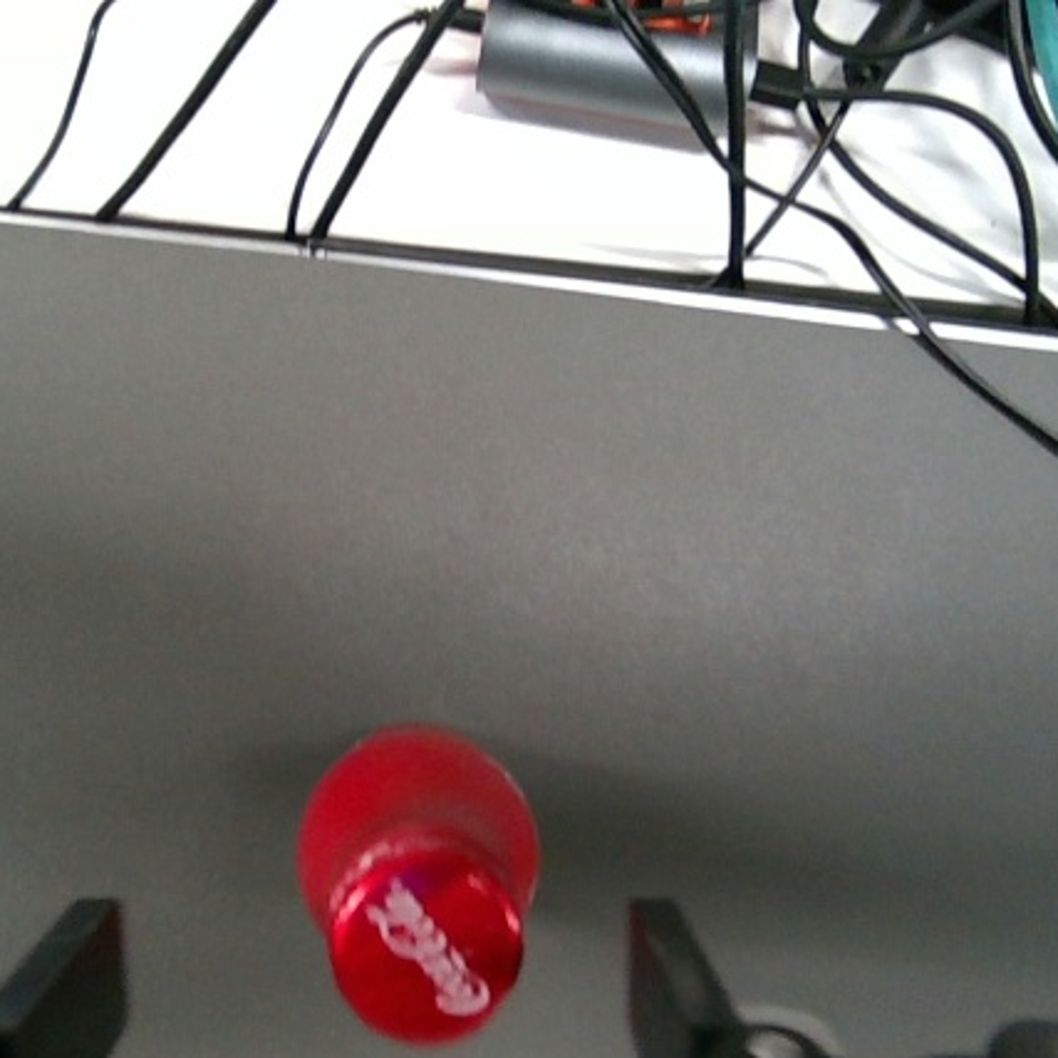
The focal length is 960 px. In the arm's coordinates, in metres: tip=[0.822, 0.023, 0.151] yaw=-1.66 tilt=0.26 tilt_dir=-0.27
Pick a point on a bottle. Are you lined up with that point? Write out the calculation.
Bottle: at (417, 841)
Spot straight below the gripper: (367, 901)
Offset right in the picture ≈ 0.009 m
Offset up in the picture ≈ 0.010 m
Picture right, in the arm's axes = (cos(yaw), sin(yaw)) = (cos(-1.66), sin(-1.66)) = (-0.089, -0.996)
Picture up, in the arm's axes = (-sin(yaw), cos(yaw)) = (0.996, -0.089)
Move = offset right * picture right + offset up * picture up = 0.009 * (-0.089, -0.996) + 0.010 * (0.996, -0.089) = (0.009, -0.010) m
Goal = tip + move = (0.822, 0.023) + (0.009, -0.010) = (0.831, 0.013) m
Length of the move = sqrt(0.009^2 + (-0.010)^2) = 0.013 m
Lined up (within 0.02 m)? 0.013 < 0.02, so yes
